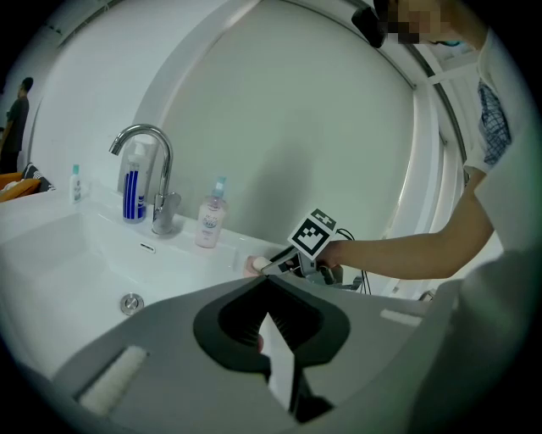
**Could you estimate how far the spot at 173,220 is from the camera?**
32.7 centimetres

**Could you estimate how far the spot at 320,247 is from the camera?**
21.6 centimetres

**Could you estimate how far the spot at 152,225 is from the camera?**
29.4 centimetres

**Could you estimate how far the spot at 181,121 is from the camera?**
42.2 centimetres

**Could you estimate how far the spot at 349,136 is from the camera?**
55.4 centimetres

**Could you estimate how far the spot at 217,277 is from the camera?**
28.4 centimetres

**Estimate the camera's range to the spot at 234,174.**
51.8 centimetres

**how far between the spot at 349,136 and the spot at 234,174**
63.2 centimetres

